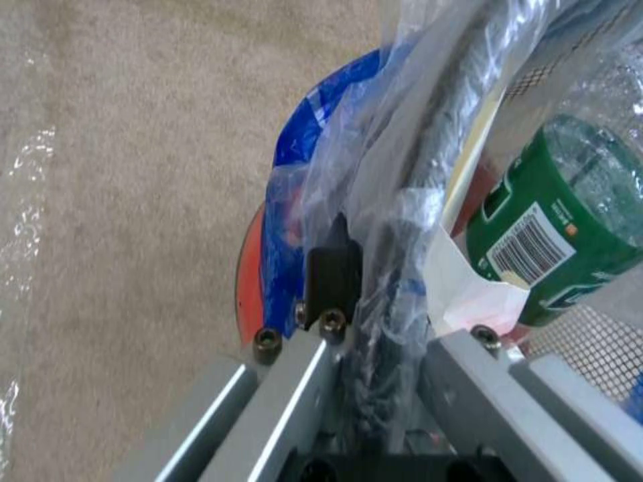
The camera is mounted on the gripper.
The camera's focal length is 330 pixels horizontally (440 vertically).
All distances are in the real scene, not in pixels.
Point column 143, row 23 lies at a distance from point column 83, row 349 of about 15.1 inches.
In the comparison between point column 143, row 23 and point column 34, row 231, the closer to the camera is point column 34, row 231.
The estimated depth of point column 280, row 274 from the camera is 5.9 inches.
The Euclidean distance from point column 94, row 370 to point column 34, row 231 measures 5.5 inches.
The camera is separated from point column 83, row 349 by 14.2 inches.
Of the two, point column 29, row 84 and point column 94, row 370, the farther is point column 29, row 84.
